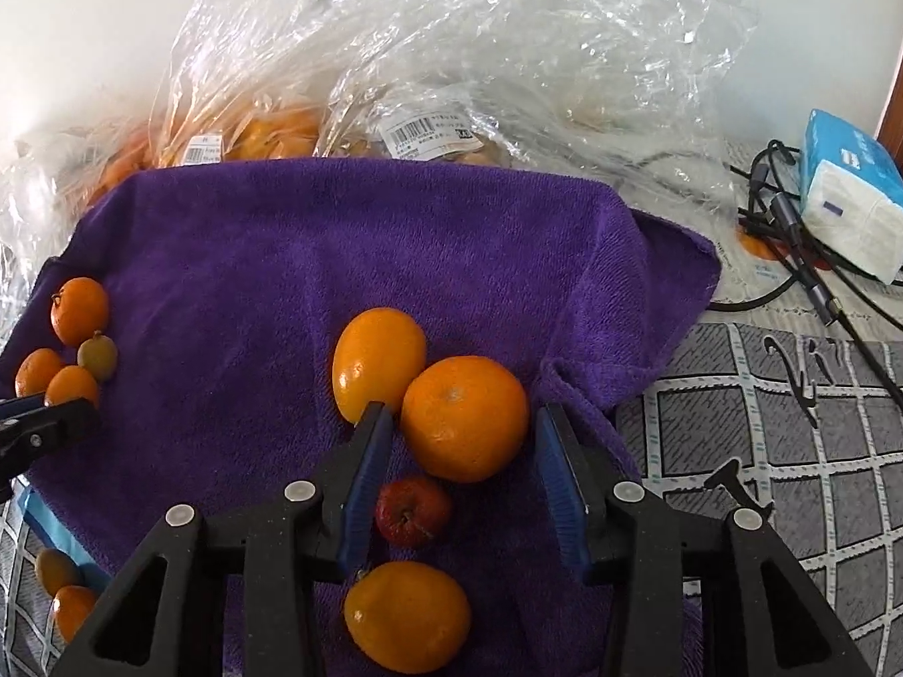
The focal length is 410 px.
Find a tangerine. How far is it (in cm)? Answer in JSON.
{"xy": [464, 442], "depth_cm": 10.9}
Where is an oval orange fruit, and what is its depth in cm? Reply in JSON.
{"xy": [379, 362], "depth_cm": 12.9}
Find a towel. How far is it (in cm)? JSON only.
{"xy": [323, 255], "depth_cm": 19.4}
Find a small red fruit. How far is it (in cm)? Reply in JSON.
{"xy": [414, 510], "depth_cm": 10.7}
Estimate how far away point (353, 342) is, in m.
0.133
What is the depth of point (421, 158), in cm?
20.8
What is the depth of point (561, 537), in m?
0.077
